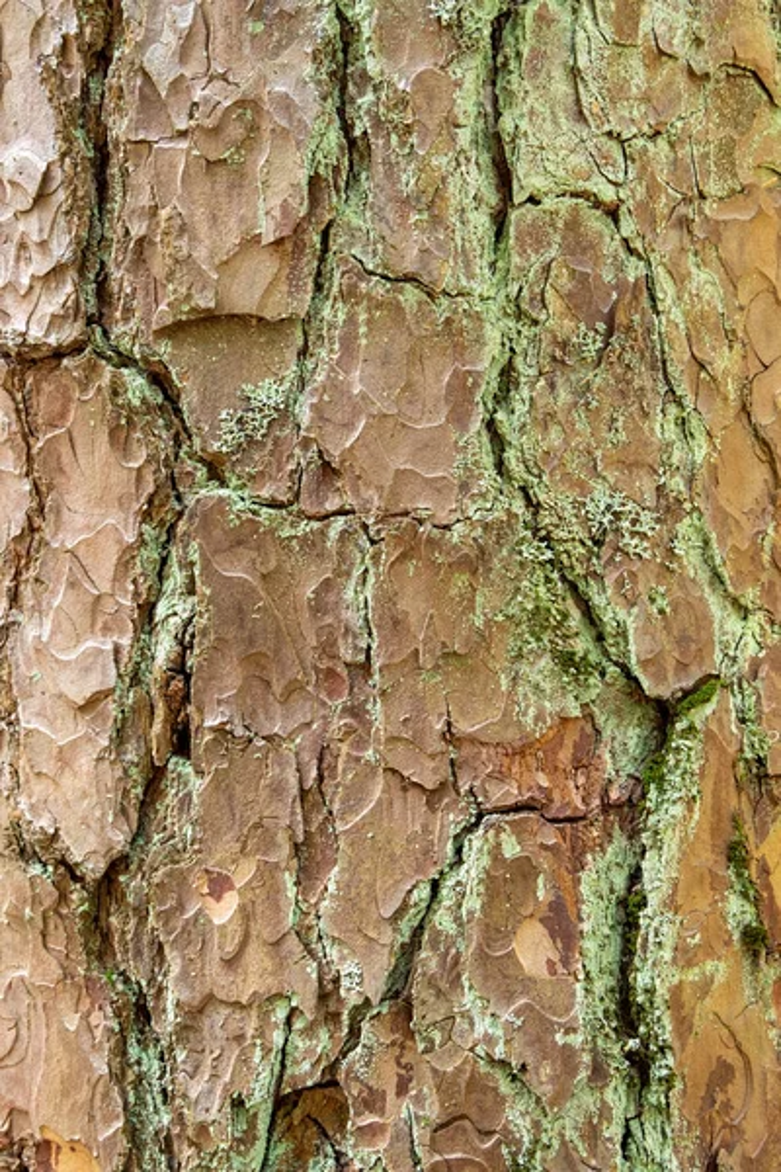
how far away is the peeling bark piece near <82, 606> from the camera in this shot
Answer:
63.0 centimeters
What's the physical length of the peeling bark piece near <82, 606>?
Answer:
16.5 centimeters
